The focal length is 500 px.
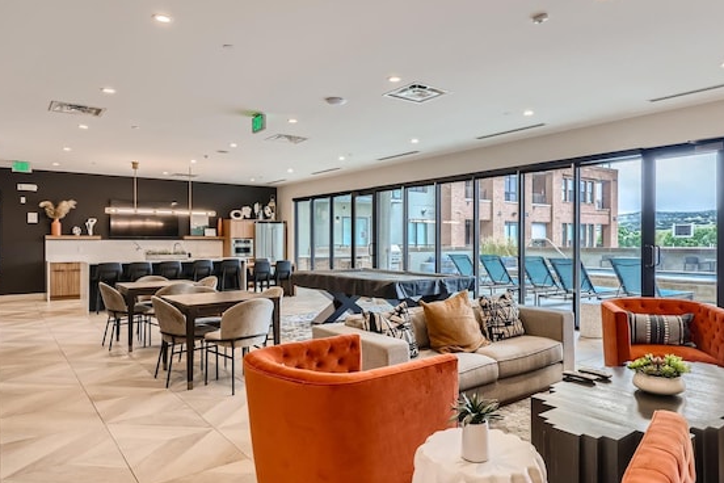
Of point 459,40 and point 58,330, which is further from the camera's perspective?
point 58,330

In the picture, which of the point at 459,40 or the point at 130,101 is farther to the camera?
the point at 130,101

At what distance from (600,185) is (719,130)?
64.7 inches

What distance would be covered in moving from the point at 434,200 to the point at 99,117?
5.81 metres

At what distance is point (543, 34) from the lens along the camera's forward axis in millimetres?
3924

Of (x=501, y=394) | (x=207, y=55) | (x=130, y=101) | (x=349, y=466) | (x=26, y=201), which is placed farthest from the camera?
(x=26, y=201)

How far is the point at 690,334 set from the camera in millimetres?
4190

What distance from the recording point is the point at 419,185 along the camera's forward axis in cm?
995

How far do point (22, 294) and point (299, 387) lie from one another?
12.2m

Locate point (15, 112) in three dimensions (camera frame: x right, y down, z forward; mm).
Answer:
(-4364, -1624, 6463)

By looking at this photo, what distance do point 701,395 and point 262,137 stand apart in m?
6.68

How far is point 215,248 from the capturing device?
45.0ft

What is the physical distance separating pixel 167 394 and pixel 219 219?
32.3 ft

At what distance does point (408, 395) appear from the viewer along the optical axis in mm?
2178

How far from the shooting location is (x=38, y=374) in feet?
16.7

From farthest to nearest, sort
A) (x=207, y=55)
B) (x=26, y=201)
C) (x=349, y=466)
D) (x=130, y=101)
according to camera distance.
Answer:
(x=26, y=201)
(x=130, y=101)
(x=207, y=55)
(x=349, y=466)

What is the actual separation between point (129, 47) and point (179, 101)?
1631mm

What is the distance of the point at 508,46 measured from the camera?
4.18 metres

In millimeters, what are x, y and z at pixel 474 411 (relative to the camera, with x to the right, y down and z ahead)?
(414, 627, 1802)

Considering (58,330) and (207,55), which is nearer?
(207,55)

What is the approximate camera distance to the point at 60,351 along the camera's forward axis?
617 centimetres

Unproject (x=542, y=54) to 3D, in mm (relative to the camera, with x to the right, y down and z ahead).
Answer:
(1591, -1645, 4338)

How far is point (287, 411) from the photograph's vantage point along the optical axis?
2062 mm
